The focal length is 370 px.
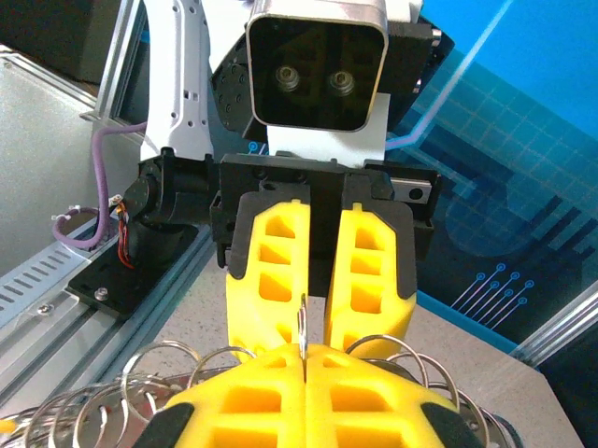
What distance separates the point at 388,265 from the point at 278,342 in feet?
0.144

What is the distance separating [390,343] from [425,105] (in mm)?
611

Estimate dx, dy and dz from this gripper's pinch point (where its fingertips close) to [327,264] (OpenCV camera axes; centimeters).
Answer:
(1.1, -1.7, 7.8)

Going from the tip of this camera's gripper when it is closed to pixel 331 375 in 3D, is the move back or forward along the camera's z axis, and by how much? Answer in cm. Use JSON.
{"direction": "back", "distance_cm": 1.9}

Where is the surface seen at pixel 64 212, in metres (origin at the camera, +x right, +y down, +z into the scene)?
(-0.292, -0.019, 0.450)

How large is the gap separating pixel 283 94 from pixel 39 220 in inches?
16.45

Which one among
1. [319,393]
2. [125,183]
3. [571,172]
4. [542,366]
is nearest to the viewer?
[319,393]

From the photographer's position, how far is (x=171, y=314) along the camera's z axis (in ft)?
1.353

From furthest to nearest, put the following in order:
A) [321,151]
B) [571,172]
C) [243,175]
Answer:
[571,172], [321,151], [243,175]

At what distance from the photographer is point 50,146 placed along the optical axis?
0.539 meters

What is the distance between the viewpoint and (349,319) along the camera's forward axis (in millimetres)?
108

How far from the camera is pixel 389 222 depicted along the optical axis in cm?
13.3

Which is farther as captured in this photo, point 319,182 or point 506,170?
point 506,170

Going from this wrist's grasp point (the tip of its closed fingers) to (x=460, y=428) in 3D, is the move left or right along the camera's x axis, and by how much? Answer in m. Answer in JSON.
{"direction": "right", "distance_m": 0.024}

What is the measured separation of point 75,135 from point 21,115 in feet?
0.253

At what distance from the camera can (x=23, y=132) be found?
20.94 inches

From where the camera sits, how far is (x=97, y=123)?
655mm

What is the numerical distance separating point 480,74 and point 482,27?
6.9 cm

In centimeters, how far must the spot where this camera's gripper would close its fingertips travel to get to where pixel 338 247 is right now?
4.3

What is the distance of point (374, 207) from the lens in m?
0.137

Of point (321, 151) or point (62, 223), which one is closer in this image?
point (321, 151)

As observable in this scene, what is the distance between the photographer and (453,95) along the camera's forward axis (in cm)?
62.1

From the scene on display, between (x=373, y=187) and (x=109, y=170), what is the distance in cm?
53.2

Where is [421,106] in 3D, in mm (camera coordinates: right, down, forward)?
(212, -211, 635)

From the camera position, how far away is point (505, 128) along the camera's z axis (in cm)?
63.1

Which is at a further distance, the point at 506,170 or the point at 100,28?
the point at 100,28

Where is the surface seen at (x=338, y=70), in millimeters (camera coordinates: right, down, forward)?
(13, -51, 119)
